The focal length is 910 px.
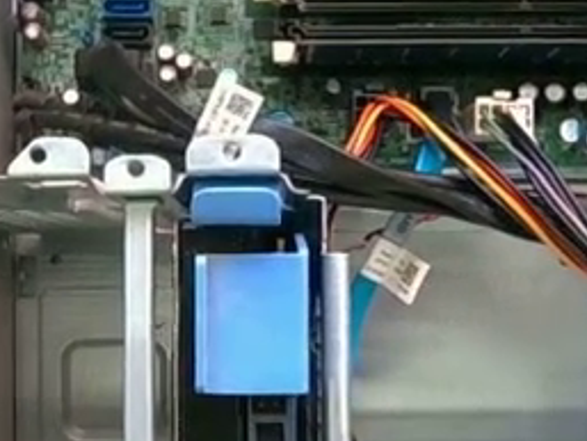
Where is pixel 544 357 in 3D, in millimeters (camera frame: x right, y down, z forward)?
(90, 49, 327)

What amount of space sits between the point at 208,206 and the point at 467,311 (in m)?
0.18

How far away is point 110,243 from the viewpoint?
31.9 cm

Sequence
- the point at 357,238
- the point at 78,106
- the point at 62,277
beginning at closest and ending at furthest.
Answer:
the point at 357,238 → the point at 78,106 → the point at 62,277

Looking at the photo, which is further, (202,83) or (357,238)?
(202,83)

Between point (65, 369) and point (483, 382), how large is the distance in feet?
0.49

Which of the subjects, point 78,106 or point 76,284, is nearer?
point 78,106

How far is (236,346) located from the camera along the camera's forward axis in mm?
166

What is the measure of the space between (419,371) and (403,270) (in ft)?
0.21

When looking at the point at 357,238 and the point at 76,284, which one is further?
the point at 76,284

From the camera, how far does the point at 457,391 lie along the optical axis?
0.32 meters

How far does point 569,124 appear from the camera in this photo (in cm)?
30.6

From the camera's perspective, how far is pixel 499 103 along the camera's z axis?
0.29 metres

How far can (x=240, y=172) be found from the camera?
0.547 ft

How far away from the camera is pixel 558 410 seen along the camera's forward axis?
1.068 feet

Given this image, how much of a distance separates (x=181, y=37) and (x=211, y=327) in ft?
0.55

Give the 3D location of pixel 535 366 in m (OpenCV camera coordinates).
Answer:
(0.087, 0.053, 0.326)

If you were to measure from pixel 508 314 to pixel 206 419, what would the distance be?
0.18 meters

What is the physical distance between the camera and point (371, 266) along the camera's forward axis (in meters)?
0.27

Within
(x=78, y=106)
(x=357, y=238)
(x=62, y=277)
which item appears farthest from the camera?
(x=62, y=277)

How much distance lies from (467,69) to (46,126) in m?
0.14

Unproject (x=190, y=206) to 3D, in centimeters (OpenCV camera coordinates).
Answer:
(-1.9, -0.2, 17.0)

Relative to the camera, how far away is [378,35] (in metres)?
0.30
